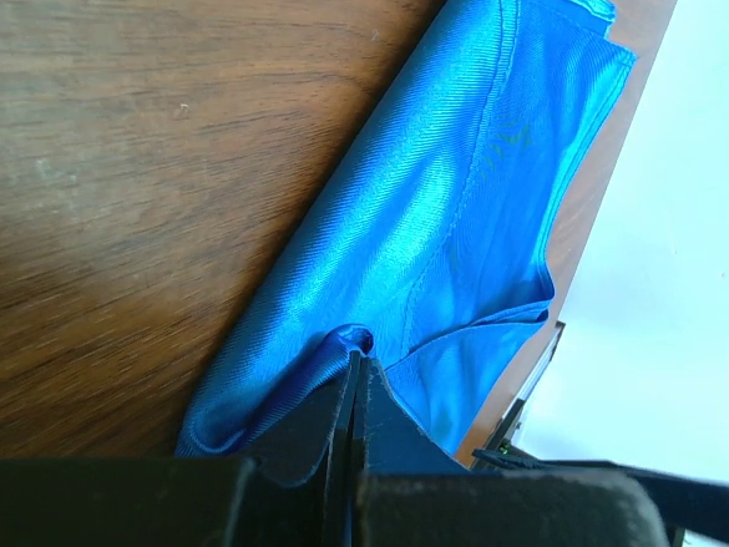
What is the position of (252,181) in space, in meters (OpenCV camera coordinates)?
(-0.021, -0.017, 0.091)

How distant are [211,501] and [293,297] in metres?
0.072

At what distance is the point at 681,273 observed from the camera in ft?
2.080

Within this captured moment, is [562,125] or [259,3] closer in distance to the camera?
[259,3]

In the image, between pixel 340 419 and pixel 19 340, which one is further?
pixel 340 419

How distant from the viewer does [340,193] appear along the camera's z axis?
0.107m

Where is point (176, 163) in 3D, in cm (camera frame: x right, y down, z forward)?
(-2.9, -1.7, 7.6)

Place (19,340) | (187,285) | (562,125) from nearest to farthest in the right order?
(19,340), (187,285), (562,125)

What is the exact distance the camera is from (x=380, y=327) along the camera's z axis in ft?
0.509

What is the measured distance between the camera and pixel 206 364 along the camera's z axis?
9.9 cm

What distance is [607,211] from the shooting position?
66.1 cm

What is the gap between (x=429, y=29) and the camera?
4.58 inches

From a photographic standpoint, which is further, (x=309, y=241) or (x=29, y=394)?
(x=309, y=241)

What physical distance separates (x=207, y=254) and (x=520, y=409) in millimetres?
615

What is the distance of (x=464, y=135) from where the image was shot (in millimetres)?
138

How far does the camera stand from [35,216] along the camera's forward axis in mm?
62

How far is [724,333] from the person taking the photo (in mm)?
625

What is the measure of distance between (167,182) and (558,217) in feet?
1.164

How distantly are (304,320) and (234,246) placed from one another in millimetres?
26

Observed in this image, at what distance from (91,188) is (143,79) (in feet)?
0.054

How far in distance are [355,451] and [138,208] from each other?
5.0 cm

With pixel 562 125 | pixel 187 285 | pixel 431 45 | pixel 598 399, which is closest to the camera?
pixel 187 285

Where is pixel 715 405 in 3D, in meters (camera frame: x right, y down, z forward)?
(0.499, 0.188, 0.657)
